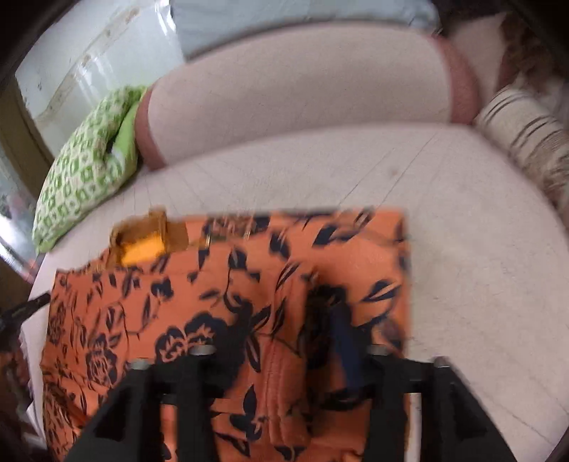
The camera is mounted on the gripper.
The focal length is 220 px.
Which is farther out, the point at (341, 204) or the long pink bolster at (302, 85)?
My answer is the long pink bolster at (302, 85).

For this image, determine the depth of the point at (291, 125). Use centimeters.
Roughly 35.0 cm.

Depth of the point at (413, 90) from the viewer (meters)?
Its depth is about 0.263 m.

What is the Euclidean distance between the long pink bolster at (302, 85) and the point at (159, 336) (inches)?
Around 15.9 in, point to point.

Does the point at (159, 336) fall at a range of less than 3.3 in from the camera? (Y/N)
N

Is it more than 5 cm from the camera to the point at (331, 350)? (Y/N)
Y

